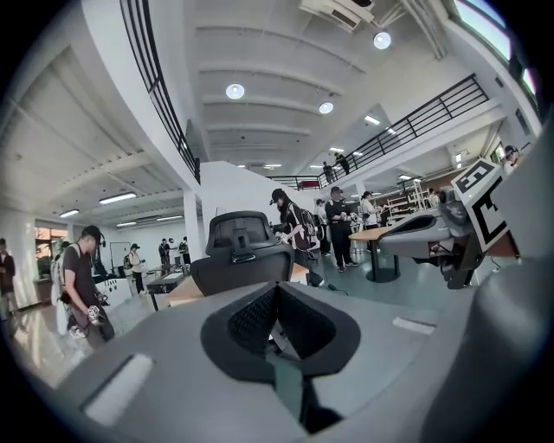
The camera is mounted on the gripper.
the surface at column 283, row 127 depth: 577.4 centimetres
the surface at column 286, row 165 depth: 948.4 centimetres
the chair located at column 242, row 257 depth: 52.4 centimetres
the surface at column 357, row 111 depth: 403.6 centimetres
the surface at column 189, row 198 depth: 269.1 centimetres
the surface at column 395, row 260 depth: 152.7 centimetres
